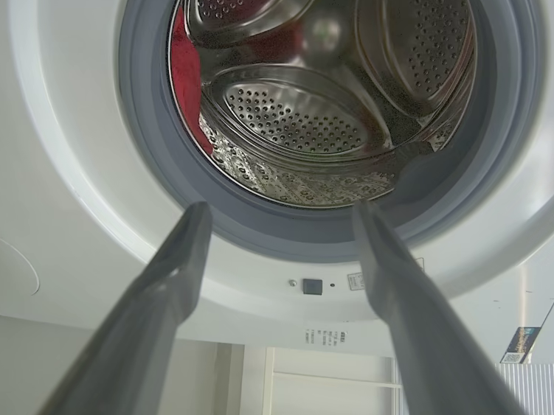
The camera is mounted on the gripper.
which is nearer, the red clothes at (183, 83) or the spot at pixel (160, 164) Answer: spot at pixel (160, 164)
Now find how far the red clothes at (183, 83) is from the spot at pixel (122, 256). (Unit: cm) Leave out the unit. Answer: 21.9
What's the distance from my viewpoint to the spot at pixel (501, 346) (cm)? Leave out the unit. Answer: 41.0
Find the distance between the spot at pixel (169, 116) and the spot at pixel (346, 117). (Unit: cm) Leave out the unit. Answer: 42.6
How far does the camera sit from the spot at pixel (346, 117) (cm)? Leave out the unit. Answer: 71.5
